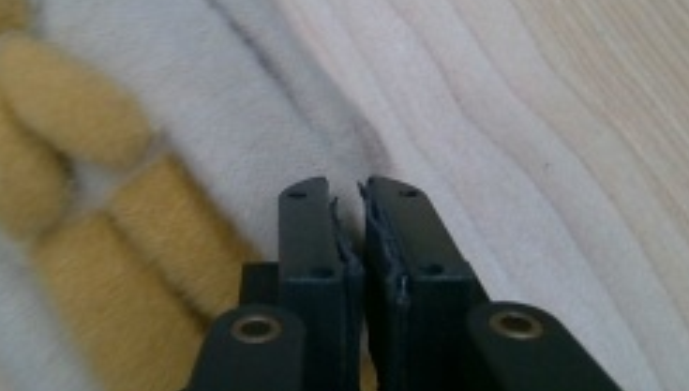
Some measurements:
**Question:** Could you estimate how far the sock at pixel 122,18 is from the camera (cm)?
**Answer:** It's roughly 9.0 cm from the lens.

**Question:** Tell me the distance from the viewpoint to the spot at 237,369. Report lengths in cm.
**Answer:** The spot at 237,369 sits about 6.1 cm away.

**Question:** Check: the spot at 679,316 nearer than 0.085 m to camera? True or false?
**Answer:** False.

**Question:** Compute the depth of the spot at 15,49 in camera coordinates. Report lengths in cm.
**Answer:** Somewhere near 8.2 cm.

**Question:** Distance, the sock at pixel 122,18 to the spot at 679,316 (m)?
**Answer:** 0.139 m or so.

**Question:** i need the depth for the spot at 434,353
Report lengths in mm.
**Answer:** 76 mm.

